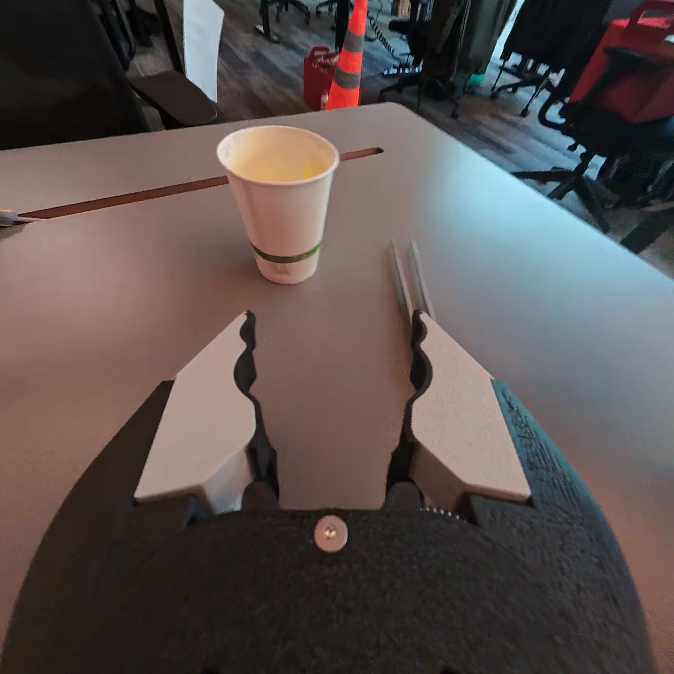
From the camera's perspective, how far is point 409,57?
293.4 cm

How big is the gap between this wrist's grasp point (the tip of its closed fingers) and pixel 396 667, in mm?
129

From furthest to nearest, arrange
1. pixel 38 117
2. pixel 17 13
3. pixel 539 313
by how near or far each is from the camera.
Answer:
1. pixel 38 117
2. pixel 17 13
3. pixel 539 313

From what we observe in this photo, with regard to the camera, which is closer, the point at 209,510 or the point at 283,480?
the point at 209,510

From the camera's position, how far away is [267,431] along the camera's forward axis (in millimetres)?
207

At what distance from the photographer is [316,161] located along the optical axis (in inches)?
9.35

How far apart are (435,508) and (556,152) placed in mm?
2995

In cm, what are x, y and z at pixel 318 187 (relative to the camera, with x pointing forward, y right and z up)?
(20.8, -1.4, 11.0)

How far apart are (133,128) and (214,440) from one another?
88.3 centimetres

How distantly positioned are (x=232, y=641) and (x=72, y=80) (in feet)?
2.99

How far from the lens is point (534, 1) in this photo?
6.705 feet

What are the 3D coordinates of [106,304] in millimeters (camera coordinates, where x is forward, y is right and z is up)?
(256, -209, 30)

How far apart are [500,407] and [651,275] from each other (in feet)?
1.43

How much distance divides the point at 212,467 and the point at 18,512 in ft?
0.68

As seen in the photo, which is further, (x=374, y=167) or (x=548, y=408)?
(x=374, y=167)

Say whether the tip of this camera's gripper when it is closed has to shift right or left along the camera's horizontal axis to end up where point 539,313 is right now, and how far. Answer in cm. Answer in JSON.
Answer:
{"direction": "right", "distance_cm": 21.0}

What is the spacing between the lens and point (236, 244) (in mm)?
313

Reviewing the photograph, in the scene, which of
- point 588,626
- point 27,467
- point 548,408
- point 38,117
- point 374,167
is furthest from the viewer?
point 38,117

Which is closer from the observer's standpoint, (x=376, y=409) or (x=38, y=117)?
(x=376, y=409)

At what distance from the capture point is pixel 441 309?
28.7cm

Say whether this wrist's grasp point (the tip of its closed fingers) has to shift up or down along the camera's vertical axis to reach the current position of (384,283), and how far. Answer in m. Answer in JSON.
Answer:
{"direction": "up", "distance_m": 0.042}

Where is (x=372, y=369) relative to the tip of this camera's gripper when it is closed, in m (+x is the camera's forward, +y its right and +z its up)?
(0.089, 0.031, -0.042)

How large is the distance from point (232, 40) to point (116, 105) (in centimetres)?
370.8

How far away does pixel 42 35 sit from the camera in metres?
0.51

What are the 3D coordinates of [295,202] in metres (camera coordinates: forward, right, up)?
(0.208, -0.030, 0.099)

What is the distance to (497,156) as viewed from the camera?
6.654 feet

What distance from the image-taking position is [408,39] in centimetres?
201.1
